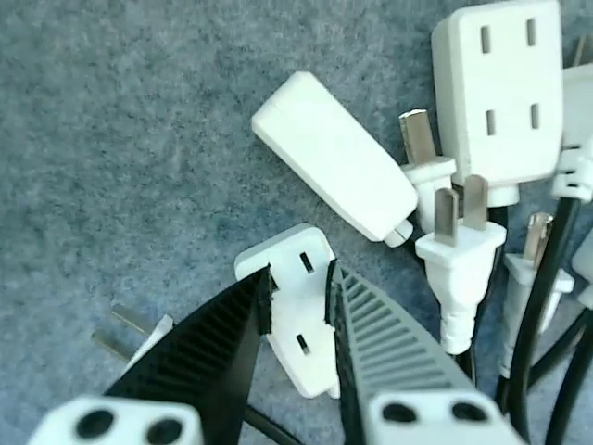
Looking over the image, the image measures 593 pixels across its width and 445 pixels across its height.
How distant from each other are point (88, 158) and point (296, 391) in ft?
0.332

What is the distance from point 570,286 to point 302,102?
0.313 feet

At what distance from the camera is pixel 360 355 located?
3.55 inches

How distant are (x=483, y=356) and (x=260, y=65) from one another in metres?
0.115

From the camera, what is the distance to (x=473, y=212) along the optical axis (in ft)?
0.380

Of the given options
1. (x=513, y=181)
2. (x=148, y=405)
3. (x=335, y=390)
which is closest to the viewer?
(x=148, y=405)

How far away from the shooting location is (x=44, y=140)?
0.425 feet

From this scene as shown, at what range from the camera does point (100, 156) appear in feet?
0.425

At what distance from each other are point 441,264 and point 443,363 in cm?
3.2

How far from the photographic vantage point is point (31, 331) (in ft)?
0.468

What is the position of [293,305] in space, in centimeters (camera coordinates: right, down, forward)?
(-0.1, 2.6, 12.9)

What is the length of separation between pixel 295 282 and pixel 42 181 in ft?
0.281

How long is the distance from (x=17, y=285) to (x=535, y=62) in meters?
0.169

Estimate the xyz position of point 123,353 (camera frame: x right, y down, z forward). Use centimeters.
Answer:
(-5.8, 4.4, 14.3)

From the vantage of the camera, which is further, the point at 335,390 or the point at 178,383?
the point at 335,390

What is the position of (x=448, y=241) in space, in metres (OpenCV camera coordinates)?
(0.041, 0.005, 0.113)

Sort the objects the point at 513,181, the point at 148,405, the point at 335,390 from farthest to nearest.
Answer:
the point at 335,390
the point at 513,181
the point at 148,405

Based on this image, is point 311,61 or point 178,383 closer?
point 178,383

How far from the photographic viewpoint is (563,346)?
13.5cm

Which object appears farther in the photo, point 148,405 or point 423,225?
point 423,225

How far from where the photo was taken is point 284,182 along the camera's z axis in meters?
0.128

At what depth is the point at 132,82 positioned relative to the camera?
125 mm

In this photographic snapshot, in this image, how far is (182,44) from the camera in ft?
0.400
